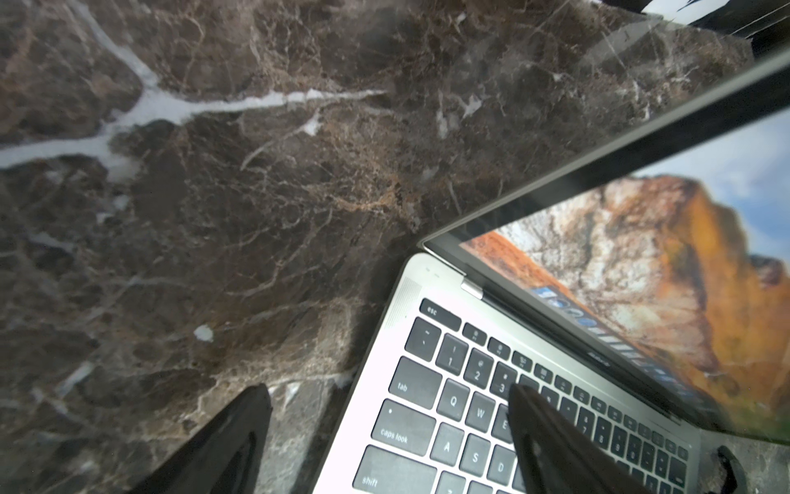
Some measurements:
1. remaining gripper advance to the keyboard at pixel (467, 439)? (Unit: mm) Roughly is fine. Write numbers in words.
Twenty-two millimetres
2. on the wrist cam picture how far up or down is the keyboard from where the fingers aim
(Unit: mm) Roughly is fine. Write numbers in words.
Down: sixty-three millimetres
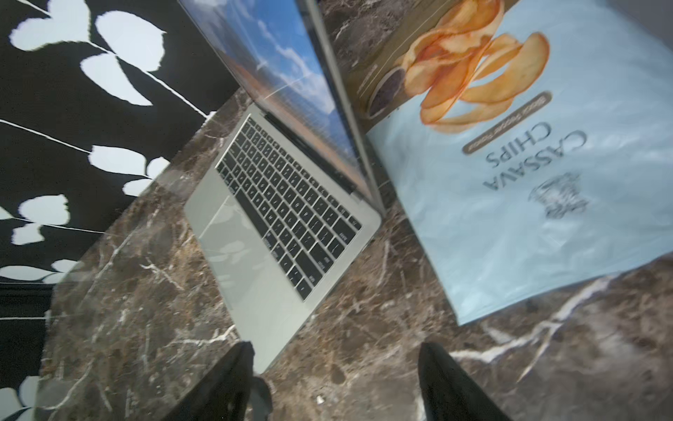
3. remaining gripper advance to the keyboard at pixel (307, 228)? (Unit: mm) Roughly is fine. Write numbers in words.
One hundred eighty-one millimetres
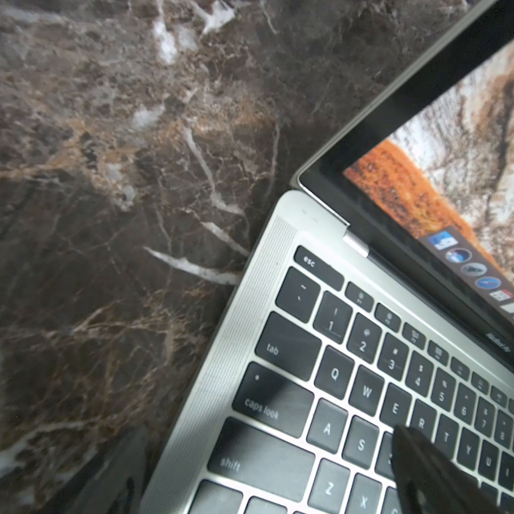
4. remaining gripper advance to the keyboard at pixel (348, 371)? (Unit: mm) Roughly is fine. Write numbers in words.
Thirty-three millimetres
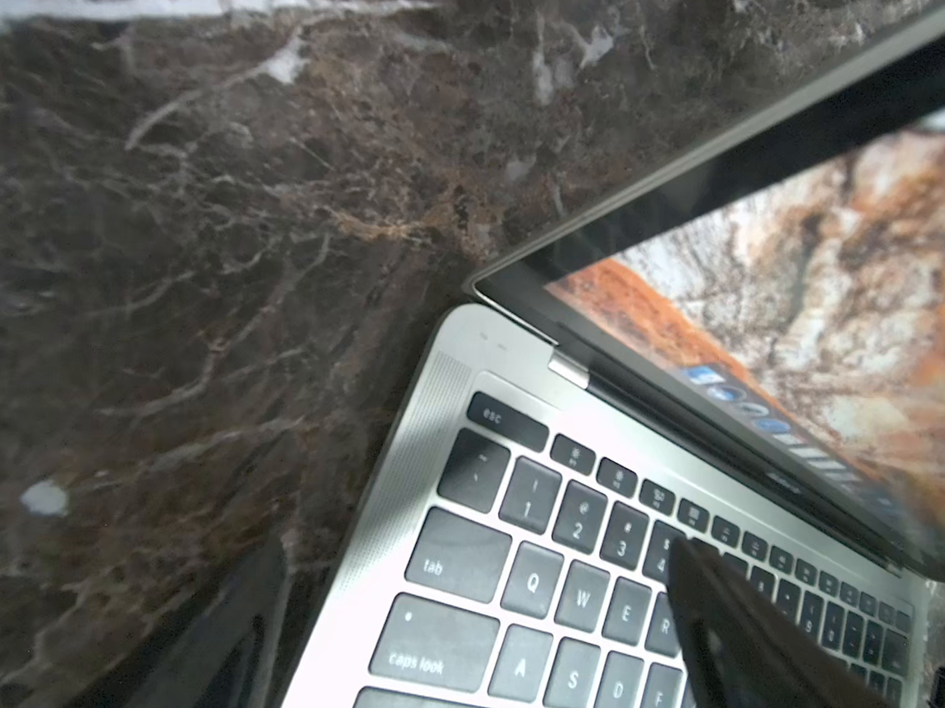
5. remaining gripper advance to the keyboard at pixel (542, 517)? (Unit: mm) Roughly is fine. Write numbers in words.
Twenty-one millimetres
